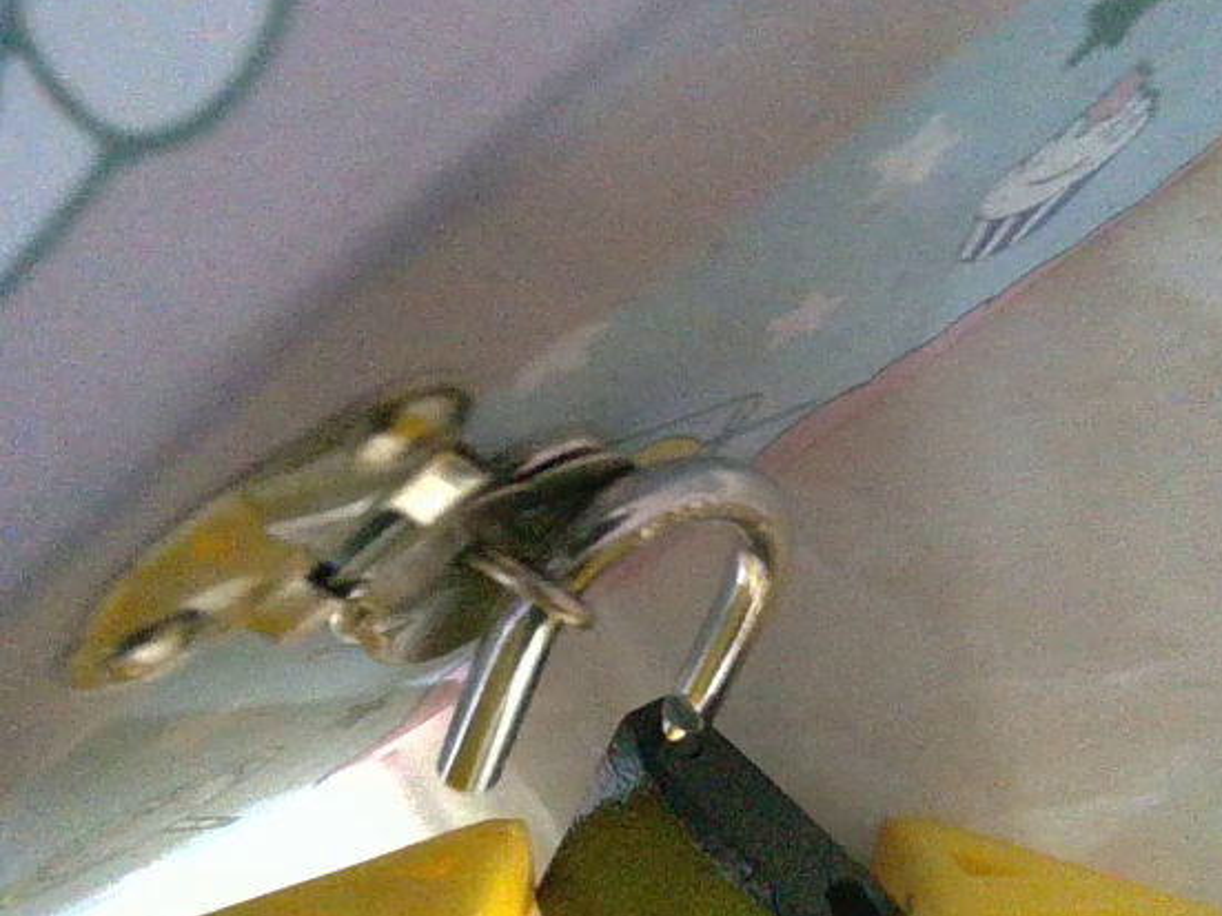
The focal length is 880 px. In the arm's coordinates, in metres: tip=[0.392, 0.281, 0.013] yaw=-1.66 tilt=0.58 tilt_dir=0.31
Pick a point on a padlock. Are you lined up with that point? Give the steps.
Padlock: pixel (732, 846)
Spot straight below the gripper: (715, 864)
Gap right in the picture ≈ 0.006 m
Gap up in the picture ≈ 0.008 m
Picture right, in the arm's axes = (cos(yaw), sin(yaw)) = (cos(-1.66), sin(-1.66)) = (-0.089, -0.996)
Picture up, in the arm's axes = (-sin(yaw), cos(yaw)) = (0.996, -0.089)
Move = gap right × picture right + gap up × picture up = 0.006 × (-0.089, -0.996) + 0.008 × (0.996, -0.089) = (0.007, -0.007) m
Goal = tip + move = (0.392, 0.281) + (0.007, -0.007) = (0.399, 0.274) m
Distance to move = √(0.007² + (-0.007)²) = 0.010 m
Lined up (within 0.02 m)? 0.010 < 0.02, so yes
